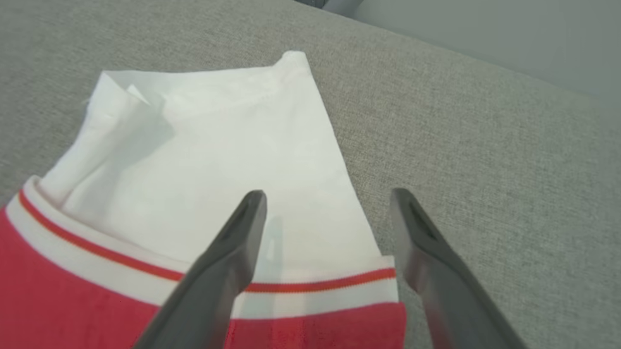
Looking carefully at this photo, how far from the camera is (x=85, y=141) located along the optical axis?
140 mm

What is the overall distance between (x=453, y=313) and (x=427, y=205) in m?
0.079

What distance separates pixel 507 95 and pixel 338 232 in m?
0.128

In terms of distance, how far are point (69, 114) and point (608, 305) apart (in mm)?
261

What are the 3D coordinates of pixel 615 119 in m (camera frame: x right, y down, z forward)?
(0.179, -0.032, 0.172)

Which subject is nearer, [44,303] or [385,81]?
[44,303]

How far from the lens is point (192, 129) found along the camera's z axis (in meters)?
0.150

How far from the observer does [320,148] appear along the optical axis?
5.88 inches

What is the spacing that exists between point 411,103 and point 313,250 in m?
0.093

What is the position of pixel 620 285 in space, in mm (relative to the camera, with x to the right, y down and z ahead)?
(138, 50, 130)

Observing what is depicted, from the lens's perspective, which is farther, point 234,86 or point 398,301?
point 234,86

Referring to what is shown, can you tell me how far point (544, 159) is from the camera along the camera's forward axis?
0.154 metres

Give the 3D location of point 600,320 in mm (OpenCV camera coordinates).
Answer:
(123, 62, 124)

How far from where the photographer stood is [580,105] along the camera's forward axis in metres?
0.174

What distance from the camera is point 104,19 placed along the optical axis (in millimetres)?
177

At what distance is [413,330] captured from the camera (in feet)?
0.393

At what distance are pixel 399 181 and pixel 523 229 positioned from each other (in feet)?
0.198

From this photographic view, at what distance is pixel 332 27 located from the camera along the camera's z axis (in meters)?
0.191

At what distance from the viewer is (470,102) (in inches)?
6.59

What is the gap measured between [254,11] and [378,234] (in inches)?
6.15

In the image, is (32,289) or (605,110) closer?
(32,289)
